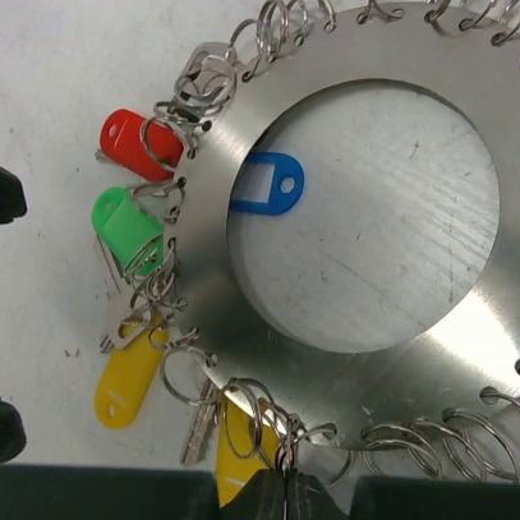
Input: If this photo were rotated a full 360 degrees, would the blue tag @ (281, 202) end up to the left or right of the green key @ (128, 229)?
Output: Right
Input: Using top-left origin pixel coordinates, which of the blue tag @ (281, 202) or the yellow tag @ (128, 374) has the minimum vertical coordinate?
Output: The blue tag
Input: Which side of the yellow tag @ (128, 374) do I nudge, right or left, so it ends up closer to the middle of the image?
Output: Left
Input: Suppose the image is mirrored across its vertical midline. Is the yellow tag @ (128, 374) then right or left of centre?
Output: Right
